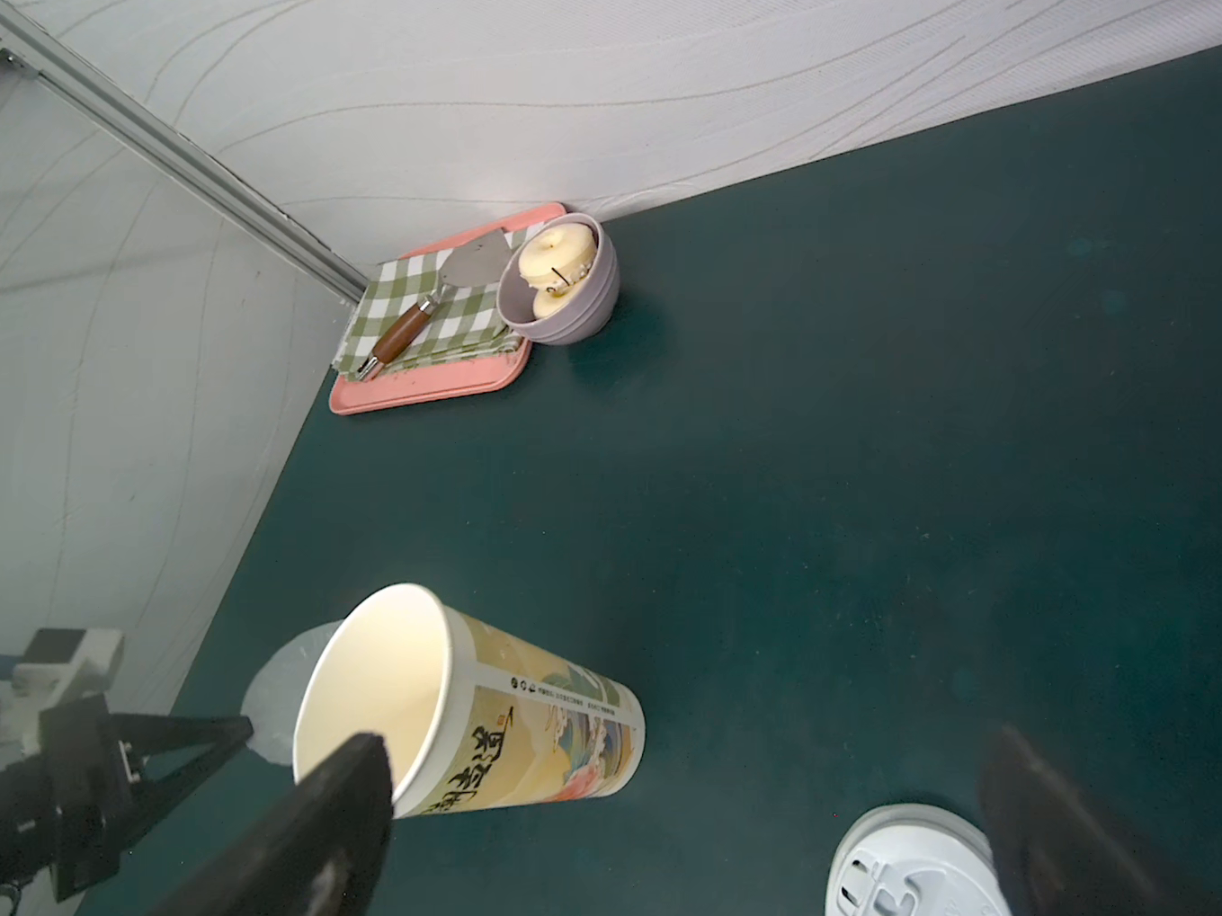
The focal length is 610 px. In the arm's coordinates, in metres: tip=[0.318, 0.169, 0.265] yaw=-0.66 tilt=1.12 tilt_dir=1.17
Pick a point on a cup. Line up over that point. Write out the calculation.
Cup: pixel (497, 724)
Going straight down, the gripper lands at: (923, 841)
Error right in the image ≈ -0.143 m
Error up in the image ≈ 0.036 m
Image right, in the arm's axes = (cos(yaw), sin(yaw)) = (cos(-0.66), sin(-0.66)) = (0.790, -0.613)
Image up, in the arm's axes = (-sin(yaw), cos(yaw)) = (0.613, 0.790)
Move = error right * image right + error up * image up = -0.143 * (0.790, -0.613) + 0.036 * (0.613, 0.790) = (-0.091, 0.116) m
Target = tip + move = (0.318, 0.169) + (-0.091, 0.116) = (0.227, 0.285) m
Length of the move = sqrt((-0.091)^2 + 0.116^2) = 0.147 m
Lined up before the move (within 0.02 m)? 0.147 >= 0.02, so no
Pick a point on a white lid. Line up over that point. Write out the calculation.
White lid: pixel (917, 915)
Going straight down, the gripper lands at: (923, 841)
Error right in the image ≈ -0.008 m
Error up in the image ≈ -0.025 m
Image right, in the arm's axes = (cos(yaw), sin(yaw)) = (cos(-0.66), sin(-0.66)) = (0.790, -0.613)
Image up, in the arm's axes = (-sin(yaw), cos(yaw)) = (0.613, 0.790)
Move = error right * image right + error up * image up = -0.008 * (0.790, -0.613) + (-0.025) * (0.613, 0.790) = (-0.022, -0.015) m
Target = tip + move = (0.318, 0.169) + (-0.022, -0.015) = (0.296, 0.154) m
Length of the move = sqrt((-0.022)^2 + (-0.015)^2) = 0.027 m
Lined up before the move (within 0.02 m)? 0.027 >= 0.02, so no
